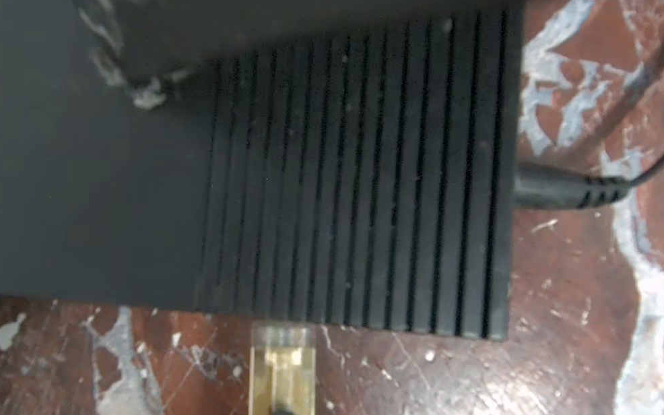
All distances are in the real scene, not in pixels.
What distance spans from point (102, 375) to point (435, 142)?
0.08 m

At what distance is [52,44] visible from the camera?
2.95 inches

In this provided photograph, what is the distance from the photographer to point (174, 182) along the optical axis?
0.07 metres

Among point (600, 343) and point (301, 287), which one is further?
point (600, 343)

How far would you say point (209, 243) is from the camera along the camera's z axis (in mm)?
72

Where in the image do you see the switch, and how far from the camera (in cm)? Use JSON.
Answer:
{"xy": [85, 159], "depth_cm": 7.2}

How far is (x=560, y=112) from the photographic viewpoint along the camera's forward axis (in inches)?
4.39

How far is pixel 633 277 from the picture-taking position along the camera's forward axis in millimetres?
108

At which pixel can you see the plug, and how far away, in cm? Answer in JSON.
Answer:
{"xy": [281, 376], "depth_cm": 7.8}

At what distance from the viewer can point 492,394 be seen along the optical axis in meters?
0.10

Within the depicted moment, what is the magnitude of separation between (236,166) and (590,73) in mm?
86

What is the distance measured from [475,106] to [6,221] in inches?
3.11

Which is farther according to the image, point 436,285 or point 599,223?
point 599,223

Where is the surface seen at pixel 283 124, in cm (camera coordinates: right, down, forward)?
(-0.8, -1.2, 7.6)

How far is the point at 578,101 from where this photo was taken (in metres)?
0.11

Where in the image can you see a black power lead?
(566,190)

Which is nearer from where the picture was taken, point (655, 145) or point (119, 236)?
point (119, 236)

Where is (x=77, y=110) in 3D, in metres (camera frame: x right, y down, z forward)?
(-0.043, -0.015, 0.074)

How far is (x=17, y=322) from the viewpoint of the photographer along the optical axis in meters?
0.09

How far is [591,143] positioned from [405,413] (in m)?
0.07
